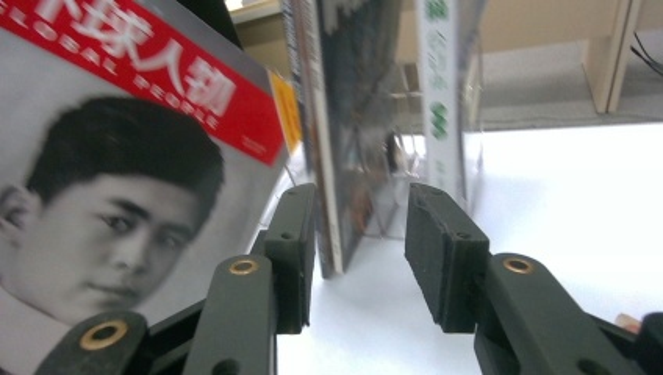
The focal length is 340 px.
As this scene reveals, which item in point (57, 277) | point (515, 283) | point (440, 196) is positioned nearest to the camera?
point (515, 283)

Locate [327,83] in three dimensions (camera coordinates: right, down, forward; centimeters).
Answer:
(-0.2, -6.1, 19.9)

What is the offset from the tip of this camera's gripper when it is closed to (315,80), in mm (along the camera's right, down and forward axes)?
(-18, -67, 78)

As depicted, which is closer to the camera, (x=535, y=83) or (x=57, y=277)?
(x=57, y=277)

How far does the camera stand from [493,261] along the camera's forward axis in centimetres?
7.0

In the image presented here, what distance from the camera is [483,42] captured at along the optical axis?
1.404 metres

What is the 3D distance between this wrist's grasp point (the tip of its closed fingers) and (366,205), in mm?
222

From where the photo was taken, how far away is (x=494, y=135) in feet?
1.365

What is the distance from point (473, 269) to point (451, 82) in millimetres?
119

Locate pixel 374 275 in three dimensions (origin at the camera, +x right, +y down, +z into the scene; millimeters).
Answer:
(39, 79, 305)

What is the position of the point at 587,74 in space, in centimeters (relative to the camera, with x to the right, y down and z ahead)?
(125.1, -55.8, 165.1)

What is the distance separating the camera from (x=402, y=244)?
323 millimetres

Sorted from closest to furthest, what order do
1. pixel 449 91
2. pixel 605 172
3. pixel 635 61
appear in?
1. pixel 449 91
2. pixel 605 172
3. pixel 635 61

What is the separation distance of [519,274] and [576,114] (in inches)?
69.51

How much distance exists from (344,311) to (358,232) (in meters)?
0.076

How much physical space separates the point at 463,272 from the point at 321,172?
0.166 m

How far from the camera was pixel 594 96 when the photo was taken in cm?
147.8

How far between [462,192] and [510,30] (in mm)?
1433

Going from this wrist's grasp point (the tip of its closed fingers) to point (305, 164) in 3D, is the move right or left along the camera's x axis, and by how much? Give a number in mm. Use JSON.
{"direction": "left", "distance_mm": 26}

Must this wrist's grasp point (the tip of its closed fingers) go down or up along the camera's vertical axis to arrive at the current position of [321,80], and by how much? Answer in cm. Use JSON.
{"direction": "up", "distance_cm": 6.7}

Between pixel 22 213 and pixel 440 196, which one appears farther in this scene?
pixel 22 213

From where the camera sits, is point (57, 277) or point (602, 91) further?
point (602, 91)

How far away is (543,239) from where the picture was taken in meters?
0.282

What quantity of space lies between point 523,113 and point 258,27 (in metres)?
1.355

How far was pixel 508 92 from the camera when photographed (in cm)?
177.7

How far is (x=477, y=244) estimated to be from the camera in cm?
7.2

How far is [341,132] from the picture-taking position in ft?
0.778
